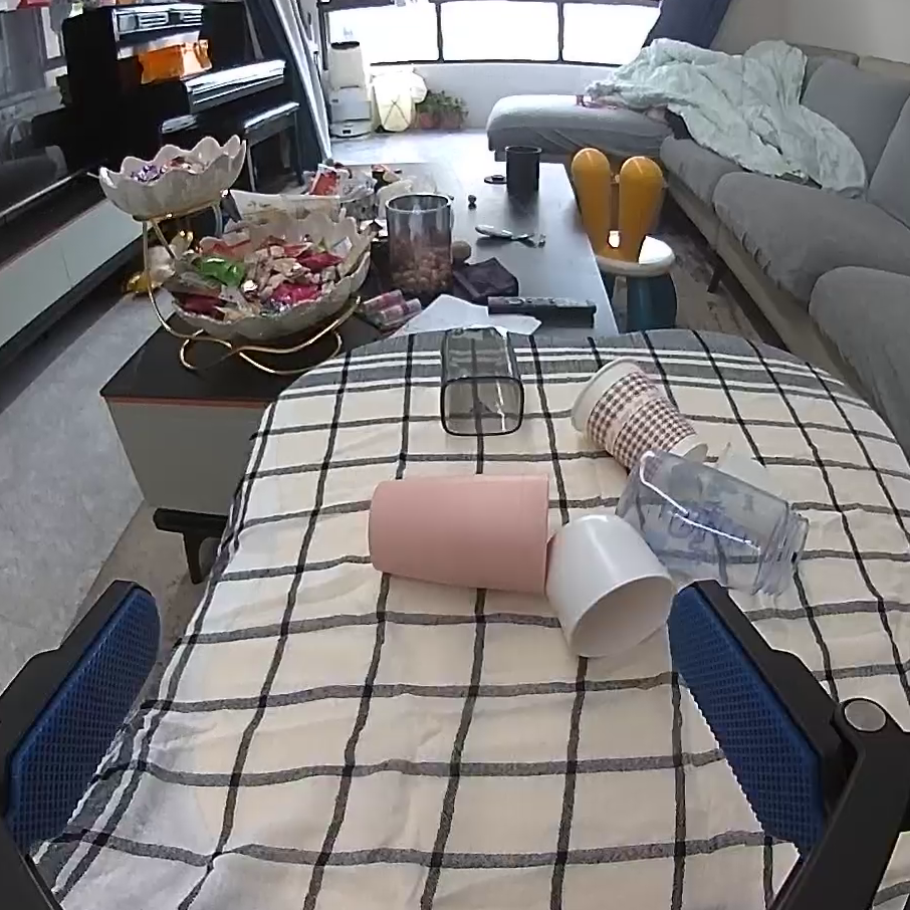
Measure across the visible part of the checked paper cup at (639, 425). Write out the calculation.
Physical span ≈ 6.2 cm
Edges: (613, 457), (667, 394)
Span in the image = √((667 − 613)² + (457 − 394)²) = 83 px
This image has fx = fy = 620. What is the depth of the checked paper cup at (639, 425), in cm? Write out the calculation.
Depth = focal length × physical span ÷ span in the image = 620 × 6.2 ÷ 83 = 46.3 cm
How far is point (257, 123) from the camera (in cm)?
254.7
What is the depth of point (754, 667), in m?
0.076
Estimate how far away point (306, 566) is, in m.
0.400
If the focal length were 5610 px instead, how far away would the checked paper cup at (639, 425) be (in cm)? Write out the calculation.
Depth = focal length × physical span ÷ span in the image = 5610 × 6.2 ÷ 83 = 419.1 cm
